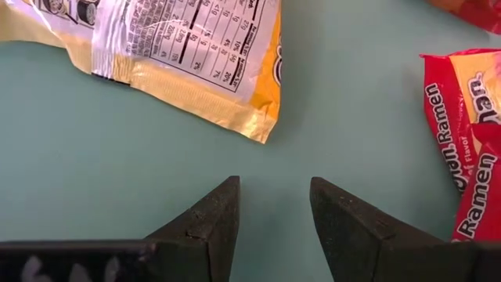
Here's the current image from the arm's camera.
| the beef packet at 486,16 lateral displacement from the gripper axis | Right 0.19 m |
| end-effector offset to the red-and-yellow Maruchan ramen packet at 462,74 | Right 0.11 m; up 0.04 m; forward 0.05 m |
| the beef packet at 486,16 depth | 0.22 m |
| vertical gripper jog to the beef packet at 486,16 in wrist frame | Up 0.08 m |
